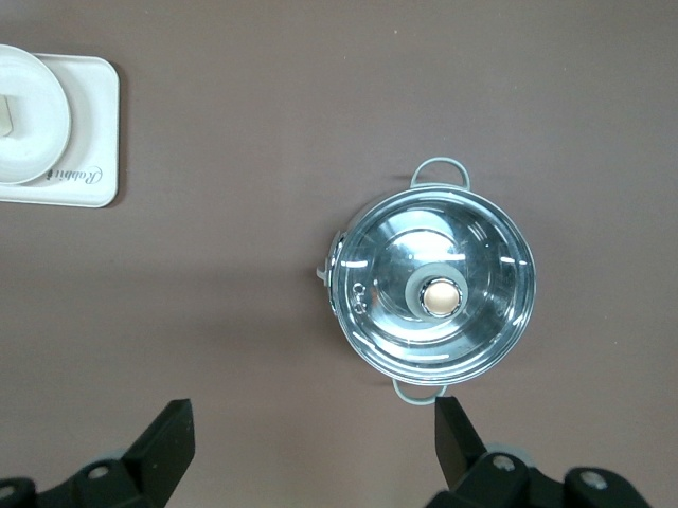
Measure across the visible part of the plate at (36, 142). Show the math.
Actual size ≈ 17.3 cm
Edges: (35, 57), (35, 177)
Size in pixels = 177 - 57 = 120 px
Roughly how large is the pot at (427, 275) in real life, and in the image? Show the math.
Actual size ≈ 24.2 cm
Edges: (354, 349), (510, 219)
Size in pixels = √((510 - 354)² + (349 - 219)²) = 203 px
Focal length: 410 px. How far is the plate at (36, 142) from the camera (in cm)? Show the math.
Depth = focal length · actual size / size in pixels = 410 · 17.3 / 120 = 59.1 cm
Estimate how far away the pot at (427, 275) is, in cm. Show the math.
Depth = focal length · actual size / size in pixels = 410 · 24.2 / 203 = 48.9 cm
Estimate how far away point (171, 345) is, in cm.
64.4
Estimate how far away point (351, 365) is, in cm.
63.5
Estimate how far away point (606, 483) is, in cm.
9.2
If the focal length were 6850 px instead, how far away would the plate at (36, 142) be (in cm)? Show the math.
Depth = focal length · actual size / size in pixels = 6850 · 17.3 / 120 = 987.5 cm
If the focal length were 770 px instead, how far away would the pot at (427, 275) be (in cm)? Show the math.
Depth = focal length · actual size / size in pixels = 770 · 24.2 / 203 = 91.8 cm
